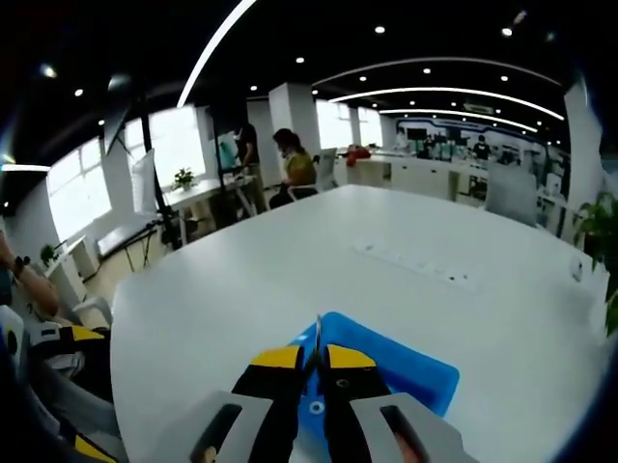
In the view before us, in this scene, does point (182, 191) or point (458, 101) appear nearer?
point (182, 191)

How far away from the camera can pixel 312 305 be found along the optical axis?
0.315m

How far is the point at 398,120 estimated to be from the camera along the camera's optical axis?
490.8cm

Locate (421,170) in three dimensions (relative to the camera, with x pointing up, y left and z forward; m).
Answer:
(0.917, -1.321, 2.076)

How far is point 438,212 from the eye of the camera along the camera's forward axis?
23.70 inches

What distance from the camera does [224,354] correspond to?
236mm

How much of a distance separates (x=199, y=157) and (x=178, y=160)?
19.05 inches

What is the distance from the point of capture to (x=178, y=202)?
1622 millimetres

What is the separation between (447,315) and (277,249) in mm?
392

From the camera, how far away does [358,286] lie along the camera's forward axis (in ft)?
1.114

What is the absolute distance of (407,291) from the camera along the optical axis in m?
0.310

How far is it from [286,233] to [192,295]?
0.304m

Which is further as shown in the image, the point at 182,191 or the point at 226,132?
the point at 182,191

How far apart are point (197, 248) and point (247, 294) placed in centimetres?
32.2

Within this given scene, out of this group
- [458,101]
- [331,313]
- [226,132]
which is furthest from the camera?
[458,101]

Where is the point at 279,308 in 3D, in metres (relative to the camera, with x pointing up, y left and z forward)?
(-0.099, 0.051, 0.314)

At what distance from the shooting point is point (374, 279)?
35.2cm
